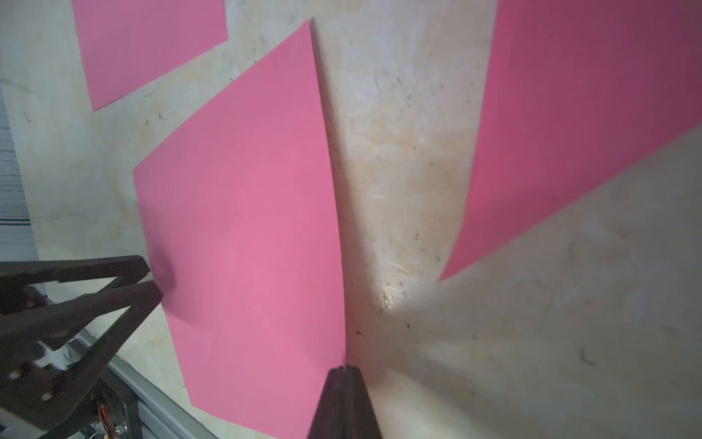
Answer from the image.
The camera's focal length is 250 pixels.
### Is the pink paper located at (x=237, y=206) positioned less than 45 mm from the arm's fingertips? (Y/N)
N

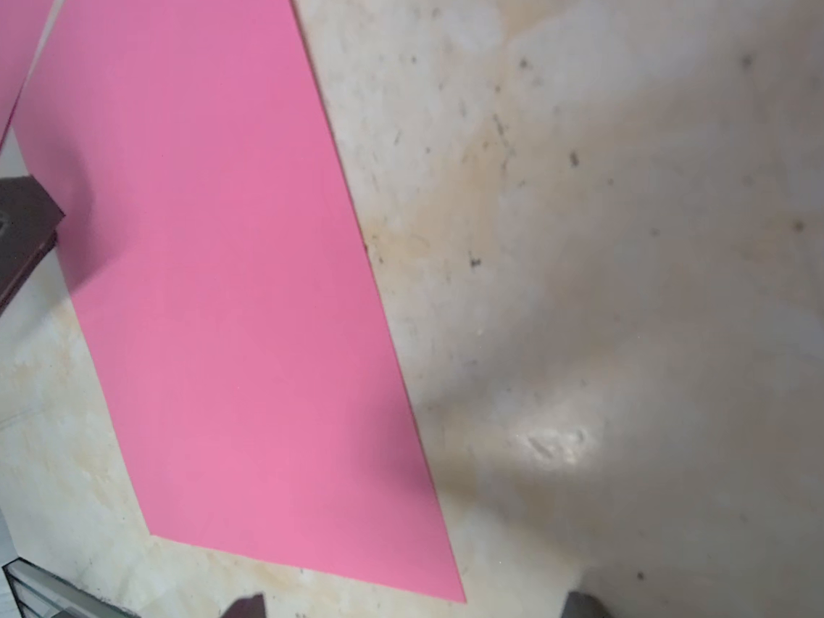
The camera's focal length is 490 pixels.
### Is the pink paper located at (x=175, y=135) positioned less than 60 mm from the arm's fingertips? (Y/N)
N

